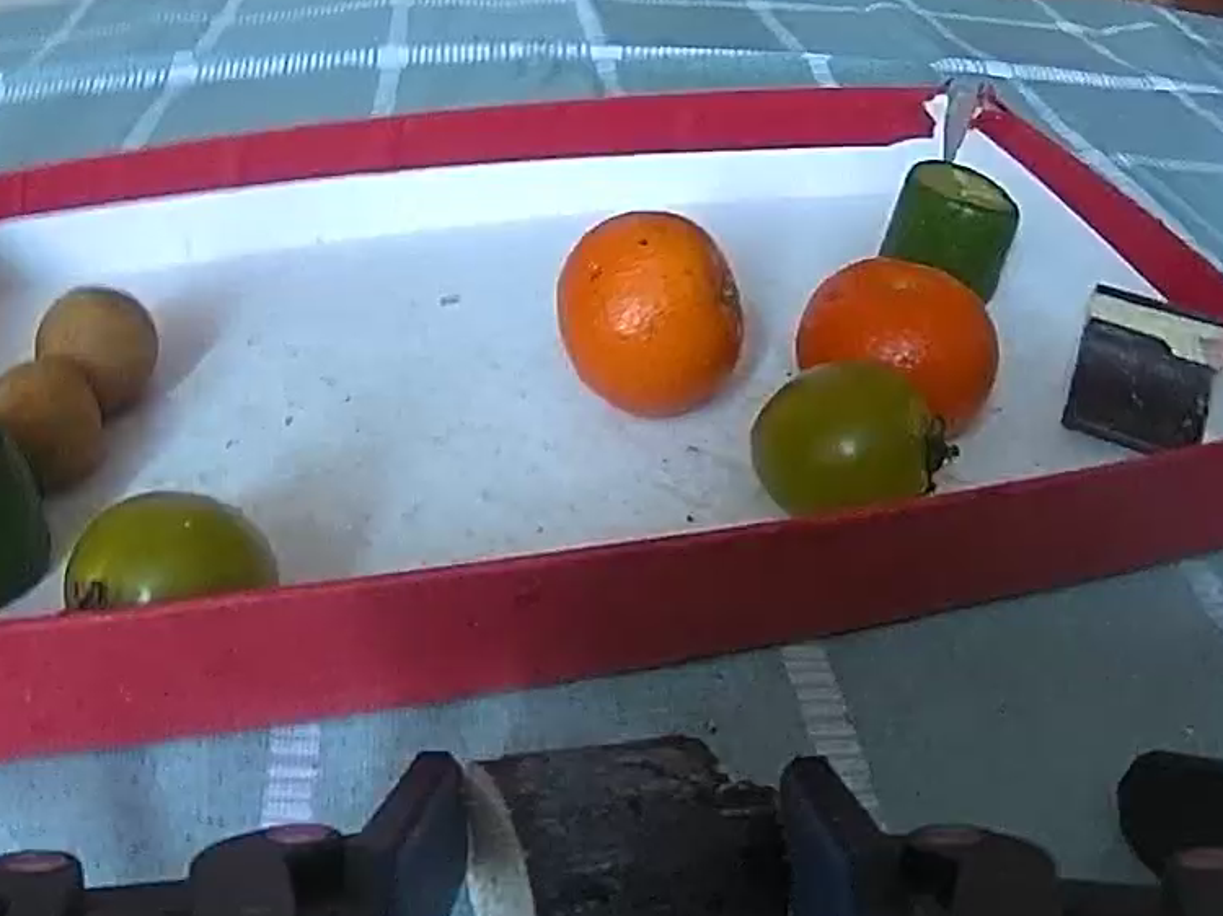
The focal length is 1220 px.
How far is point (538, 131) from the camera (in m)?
0.339
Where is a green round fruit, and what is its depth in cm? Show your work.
Location: (845, 435)
Edge pixels: (752, 447), (938, 420)
Size in pixels = √((938 - 752)² + (447 - 420)²) = 188 px
True size ≈ 3.6 cm
Depth = focal length · true size / size in pixels = 1220 · 3.6 / 188 = 23.4 cm
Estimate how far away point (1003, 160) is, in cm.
35.5
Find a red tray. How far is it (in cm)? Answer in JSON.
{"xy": [330, 641], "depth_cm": 18.0}
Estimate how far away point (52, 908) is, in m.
0.084
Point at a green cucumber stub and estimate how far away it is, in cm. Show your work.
Location: (954, 222)
Edge pixels: (896, 202), (1009, 247)
Size in pixels = √((1009 - 896)² + (247 - 202)²) = 122 px
True size ≈ 3.2 cm
Depth = focal length · true size / size in pixels = 1220 · 3.2 / 122 = 32.0 cm
